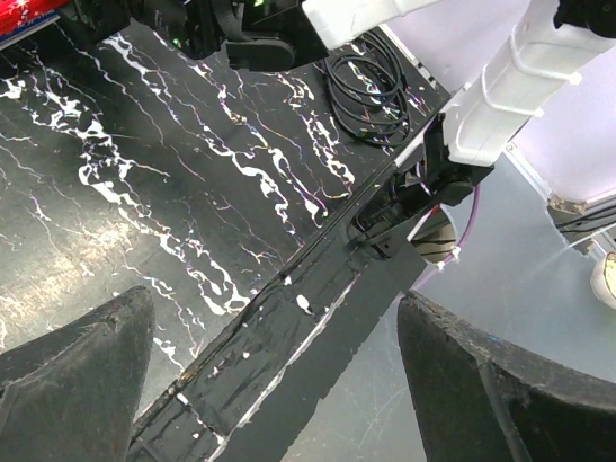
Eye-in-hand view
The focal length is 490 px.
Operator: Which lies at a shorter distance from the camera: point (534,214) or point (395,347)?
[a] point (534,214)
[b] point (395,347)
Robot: b
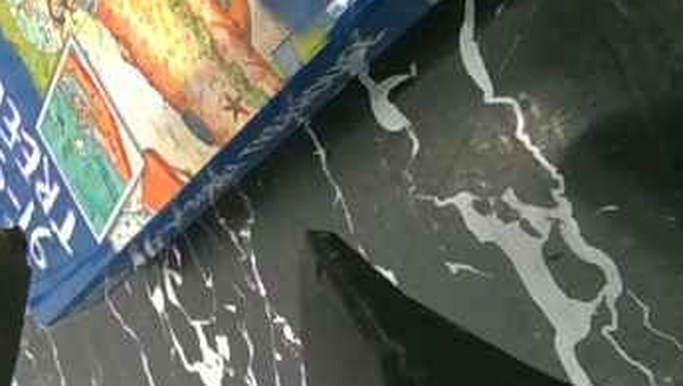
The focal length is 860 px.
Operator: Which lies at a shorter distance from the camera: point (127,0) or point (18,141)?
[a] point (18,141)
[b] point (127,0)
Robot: b
